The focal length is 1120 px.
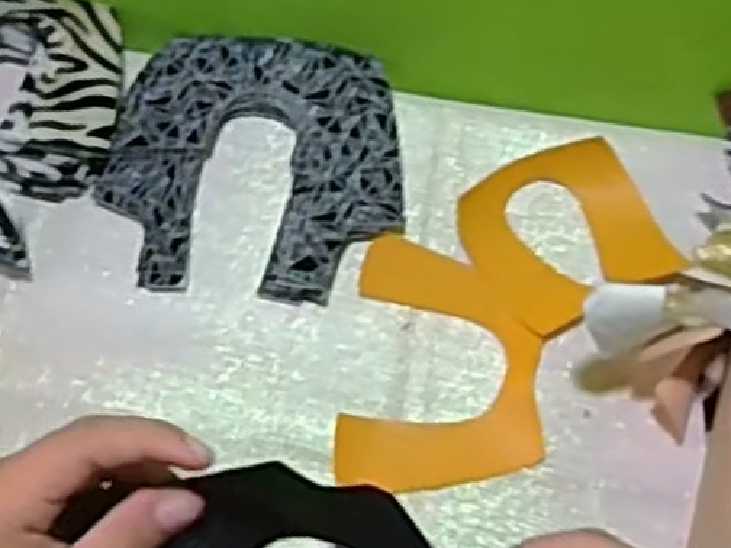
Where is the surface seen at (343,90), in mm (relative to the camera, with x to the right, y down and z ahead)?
(-15, -125, 762)

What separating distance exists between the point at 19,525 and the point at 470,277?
0.440m

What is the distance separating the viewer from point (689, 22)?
0.716 meters

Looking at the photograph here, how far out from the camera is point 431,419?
683mm

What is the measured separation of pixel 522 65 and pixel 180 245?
263 millimetres

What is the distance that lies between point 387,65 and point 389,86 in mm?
30

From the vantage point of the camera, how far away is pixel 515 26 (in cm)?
75.2

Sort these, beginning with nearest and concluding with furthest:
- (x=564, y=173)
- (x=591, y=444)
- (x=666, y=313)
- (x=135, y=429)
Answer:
(x=135, y=429) < (x=666, y=313) < (x=591, y=444) < (x=564, y=173)

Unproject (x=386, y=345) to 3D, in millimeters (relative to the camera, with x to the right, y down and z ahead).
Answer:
(13, 45, 703)

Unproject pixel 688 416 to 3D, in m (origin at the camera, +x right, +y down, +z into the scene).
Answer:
(0.194, 0.086, 0.688)

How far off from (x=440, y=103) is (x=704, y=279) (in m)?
0.222

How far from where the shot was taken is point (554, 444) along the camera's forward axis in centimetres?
67.7

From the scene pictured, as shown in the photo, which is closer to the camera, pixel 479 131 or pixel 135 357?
pixel 135 357

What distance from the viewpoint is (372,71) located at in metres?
0.770

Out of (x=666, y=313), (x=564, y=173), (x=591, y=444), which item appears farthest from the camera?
(x=564, y=173)

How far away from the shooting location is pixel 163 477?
0.343 m

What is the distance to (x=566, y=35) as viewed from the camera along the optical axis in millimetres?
745

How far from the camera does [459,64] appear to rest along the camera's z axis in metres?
0.784

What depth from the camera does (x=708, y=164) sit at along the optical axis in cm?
77.2

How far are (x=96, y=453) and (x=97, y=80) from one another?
0.460 meters

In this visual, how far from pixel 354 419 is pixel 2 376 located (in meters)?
0.219

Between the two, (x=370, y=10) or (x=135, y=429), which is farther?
(x=370, y=10)
